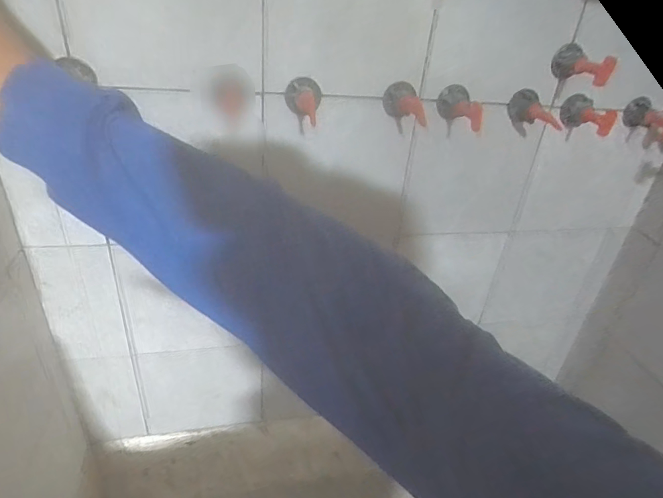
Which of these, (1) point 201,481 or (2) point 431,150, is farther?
(1) point 201,481

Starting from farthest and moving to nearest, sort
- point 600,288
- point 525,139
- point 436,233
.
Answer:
point 600,288 > point 436,233 > point 525,139

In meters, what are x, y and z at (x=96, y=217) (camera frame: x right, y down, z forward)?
(-0.122, -0.016, 0.226)

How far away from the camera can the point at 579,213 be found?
53.5cm

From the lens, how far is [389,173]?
0.458 meters

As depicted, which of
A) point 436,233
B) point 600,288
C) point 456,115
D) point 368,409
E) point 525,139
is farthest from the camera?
point 600,288

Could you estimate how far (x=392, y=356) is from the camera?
23.6 cm

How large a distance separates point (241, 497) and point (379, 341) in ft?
1.910

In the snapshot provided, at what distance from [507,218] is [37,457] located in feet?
1.841

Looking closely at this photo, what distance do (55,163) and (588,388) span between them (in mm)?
737

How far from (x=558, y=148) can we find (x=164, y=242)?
447 mm

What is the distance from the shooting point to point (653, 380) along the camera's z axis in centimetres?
56.1

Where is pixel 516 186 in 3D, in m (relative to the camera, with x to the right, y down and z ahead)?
(0.214, -0.072, 0.505)

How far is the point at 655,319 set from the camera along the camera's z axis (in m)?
0.539

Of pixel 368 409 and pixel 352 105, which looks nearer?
pixel 368 409

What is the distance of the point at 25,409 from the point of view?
1.312 feet

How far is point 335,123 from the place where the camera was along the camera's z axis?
43.5 centimetres

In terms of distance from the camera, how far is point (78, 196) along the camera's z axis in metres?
0.220

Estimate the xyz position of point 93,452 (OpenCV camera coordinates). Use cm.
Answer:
(-31.2, 26.6, 57.2)

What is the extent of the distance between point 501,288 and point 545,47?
30.0cm

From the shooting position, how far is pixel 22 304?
1.336ft

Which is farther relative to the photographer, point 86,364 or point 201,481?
point 201,481

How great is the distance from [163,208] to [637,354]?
61.5 centimetres
